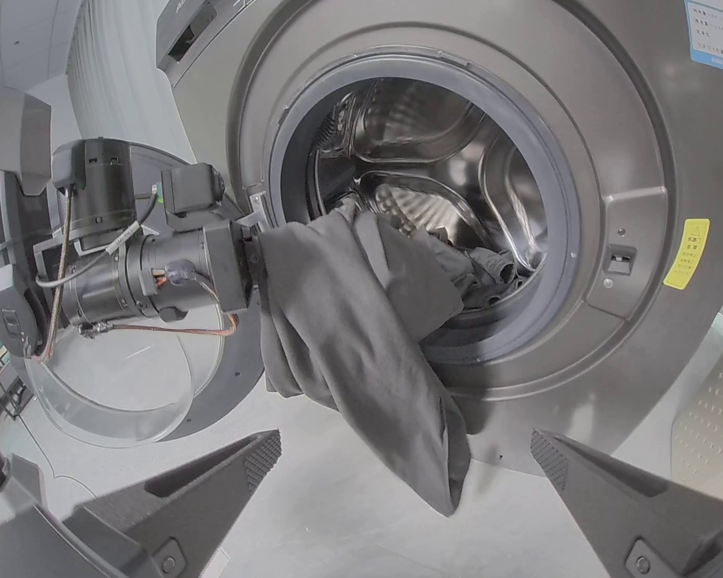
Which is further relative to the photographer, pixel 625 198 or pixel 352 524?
pixel 352 524

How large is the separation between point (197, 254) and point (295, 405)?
65.6 centimetres

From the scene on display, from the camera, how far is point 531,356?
0.233 m

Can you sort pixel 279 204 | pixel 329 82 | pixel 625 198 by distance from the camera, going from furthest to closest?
pixel 279 204 > pixel 329 82 > pixel 625 198

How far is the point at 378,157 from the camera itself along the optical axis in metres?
0.519

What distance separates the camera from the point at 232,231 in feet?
0.461

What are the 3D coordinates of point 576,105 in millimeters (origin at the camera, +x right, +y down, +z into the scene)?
(122, -111, 108)

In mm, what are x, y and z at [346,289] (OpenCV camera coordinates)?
(-10, 0, 170)

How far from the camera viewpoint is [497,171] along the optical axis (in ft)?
1.279

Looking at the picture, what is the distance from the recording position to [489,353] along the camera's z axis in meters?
0.263

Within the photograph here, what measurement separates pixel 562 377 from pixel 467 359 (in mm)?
107

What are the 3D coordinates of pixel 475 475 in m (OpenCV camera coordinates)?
(0.211, 0.364, 0.422)

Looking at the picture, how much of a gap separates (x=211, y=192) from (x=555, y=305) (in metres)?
0.268

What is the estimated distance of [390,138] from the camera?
19.18 inches

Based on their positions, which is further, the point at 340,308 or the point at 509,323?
the point at 509,323

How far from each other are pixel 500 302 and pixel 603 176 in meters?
0.204

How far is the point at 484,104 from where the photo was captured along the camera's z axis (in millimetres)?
139

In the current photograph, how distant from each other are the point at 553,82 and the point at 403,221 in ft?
1.517

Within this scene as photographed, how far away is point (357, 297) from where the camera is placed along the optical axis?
0.170 m

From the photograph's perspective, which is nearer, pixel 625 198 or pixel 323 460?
pixel 625 198

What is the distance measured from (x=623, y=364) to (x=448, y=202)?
1.309ft

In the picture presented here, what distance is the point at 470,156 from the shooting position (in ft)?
1.316

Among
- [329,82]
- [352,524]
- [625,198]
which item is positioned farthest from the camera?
[352,524]
